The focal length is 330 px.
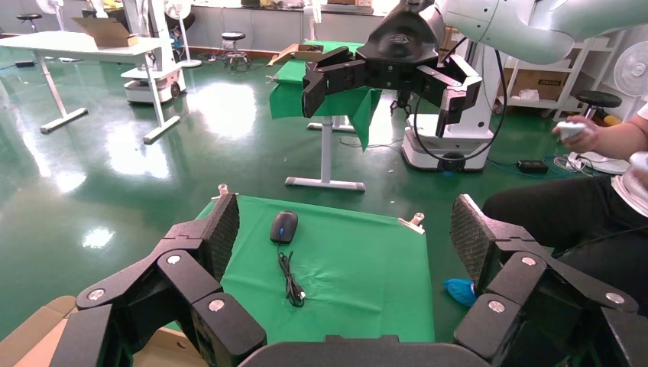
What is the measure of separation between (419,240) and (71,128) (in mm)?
3247

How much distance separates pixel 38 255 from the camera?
5.523 feet

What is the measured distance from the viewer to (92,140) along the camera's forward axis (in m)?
2.725

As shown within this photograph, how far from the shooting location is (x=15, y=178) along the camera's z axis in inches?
87.12

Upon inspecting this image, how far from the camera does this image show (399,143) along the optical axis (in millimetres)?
2872

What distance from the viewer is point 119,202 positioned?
6.810 ft

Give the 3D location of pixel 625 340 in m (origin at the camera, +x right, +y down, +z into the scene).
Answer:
(0.070, 0.036, 0.077)

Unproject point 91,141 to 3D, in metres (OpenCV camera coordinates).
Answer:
(-1.918, -0.375, 2.709)

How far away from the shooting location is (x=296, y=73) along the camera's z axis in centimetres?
190.7

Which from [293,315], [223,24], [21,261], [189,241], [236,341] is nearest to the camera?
[236,341]

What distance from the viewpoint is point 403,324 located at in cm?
63.3

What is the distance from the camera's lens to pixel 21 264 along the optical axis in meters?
1.636

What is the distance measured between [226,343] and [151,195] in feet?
7.770

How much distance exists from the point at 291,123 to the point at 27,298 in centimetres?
229.8

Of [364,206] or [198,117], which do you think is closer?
[364,206]

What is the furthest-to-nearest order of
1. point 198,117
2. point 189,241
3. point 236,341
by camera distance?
point 198,117
point 189,241
point 236,341

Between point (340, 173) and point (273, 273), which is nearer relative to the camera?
point (273, 273)

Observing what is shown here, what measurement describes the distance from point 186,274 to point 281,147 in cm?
276.2

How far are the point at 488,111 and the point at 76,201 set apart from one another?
275.5 centimetres

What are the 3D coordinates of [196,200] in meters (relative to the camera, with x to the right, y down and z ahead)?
(-0.827, 0.086, 2.144)

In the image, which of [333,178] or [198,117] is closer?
[333,178]

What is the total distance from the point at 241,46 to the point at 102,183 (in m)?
4.076

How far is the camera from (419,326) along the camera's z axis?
0.631 m
